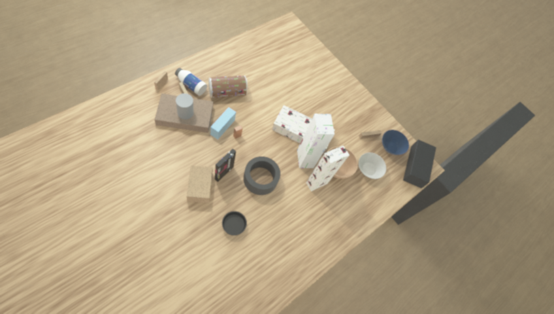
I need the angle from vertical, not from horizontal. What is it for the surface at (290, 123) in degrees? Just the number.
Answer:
90
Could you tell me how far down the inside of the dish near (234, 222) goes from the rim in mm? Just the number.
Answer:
15
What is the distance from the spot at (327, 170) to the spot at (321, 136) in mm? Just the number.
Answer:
96
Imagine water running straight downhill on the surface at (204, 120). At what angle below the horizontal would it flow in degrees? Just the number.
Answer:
0
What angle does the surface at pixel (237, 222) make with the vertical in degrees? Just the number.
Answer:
90
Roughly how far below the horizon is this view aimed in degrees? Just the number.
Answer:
61
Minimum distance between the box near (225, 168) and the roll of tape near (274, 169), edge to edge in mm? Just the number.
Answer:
37
